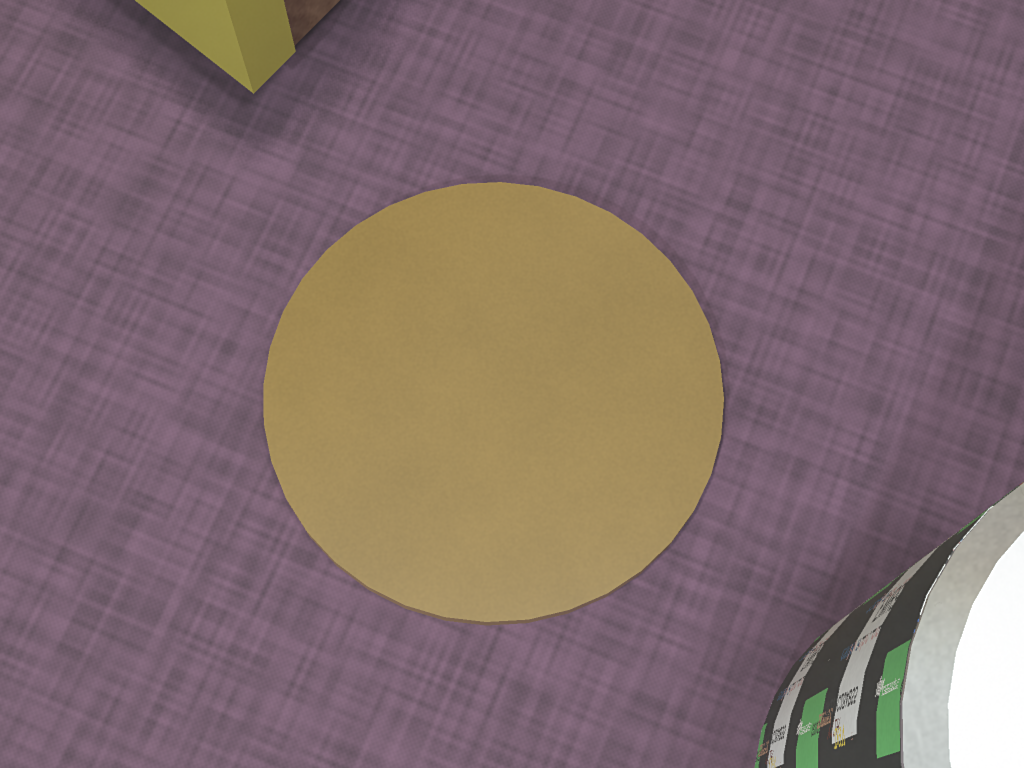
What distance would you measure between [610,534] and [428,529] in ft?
0.109

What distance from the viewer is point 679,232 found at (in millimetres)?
304

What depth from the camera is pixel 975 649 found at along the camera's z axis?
17.0 cm

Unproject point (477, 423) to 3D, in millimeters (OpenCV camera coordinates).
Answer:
(-6, 7, 288)

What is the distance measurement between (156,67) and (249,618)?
0.377ft

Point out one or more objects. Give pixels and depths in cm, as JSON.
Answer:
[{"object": "coaster", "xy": [493, 403], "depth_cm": 28.9}]

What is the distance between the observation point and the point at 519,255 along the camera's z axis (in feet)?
0.978

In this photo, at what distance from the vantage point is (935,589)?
17.6 centimetres

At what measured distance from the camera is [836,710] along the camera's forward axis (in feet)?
0.681

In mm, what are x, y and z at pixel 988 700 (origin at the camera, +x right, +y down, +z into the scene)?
(52, 34, 168)

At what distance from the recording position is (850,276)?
302 mm

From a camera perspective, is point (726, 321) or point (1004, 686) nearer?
point (1004, 686)

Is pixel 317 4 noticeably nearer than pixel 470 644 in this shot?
No

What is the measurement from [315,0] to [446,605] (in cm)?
11.8

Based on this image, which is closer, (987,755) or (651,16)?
(987,755)

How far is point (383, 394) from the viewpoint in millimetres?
289

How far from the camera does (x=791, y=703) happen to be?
247 millimetres

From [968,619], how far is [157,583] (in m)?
0.160
